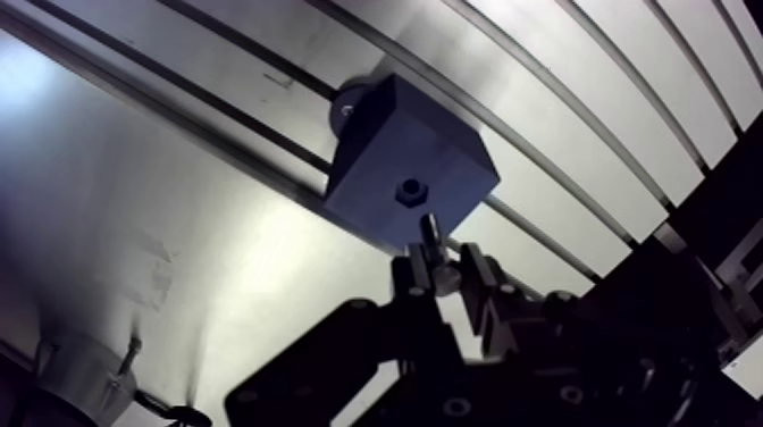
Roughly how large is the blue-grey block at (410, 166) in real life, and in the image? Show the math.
Physical size ≈ 9.5 cm
Edges: (363, 232), (450, 111)
Apparent size = √((450 − 363)² + (232 − 111)²) = 149 px
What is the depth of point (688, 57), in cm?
25.4
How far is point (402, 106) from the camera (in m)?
0.225
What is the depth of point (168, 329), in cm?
41.6
